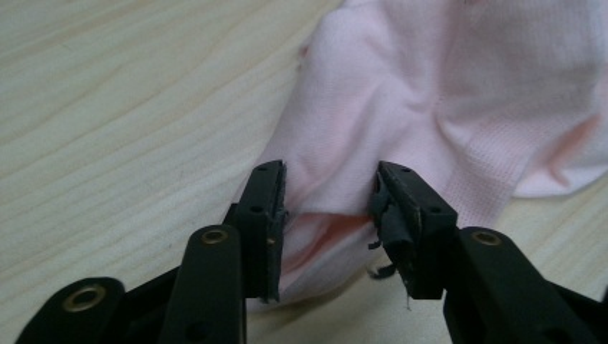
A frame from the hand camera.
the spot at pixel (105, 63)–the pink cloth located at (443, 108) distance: 14.2 cm
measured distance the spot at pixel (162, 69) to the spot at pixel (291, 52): 5.7 cm
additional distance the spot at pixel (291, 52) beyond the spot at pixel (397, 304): 3.1 cm
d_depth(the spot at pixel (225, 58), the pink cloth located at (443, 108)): 2.6 cm
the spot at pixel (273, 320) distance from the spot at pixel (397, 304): 4.3 cm
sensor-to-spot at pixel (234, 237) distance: 6.7 cm
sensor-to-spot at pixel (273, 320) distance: 10.6 cm
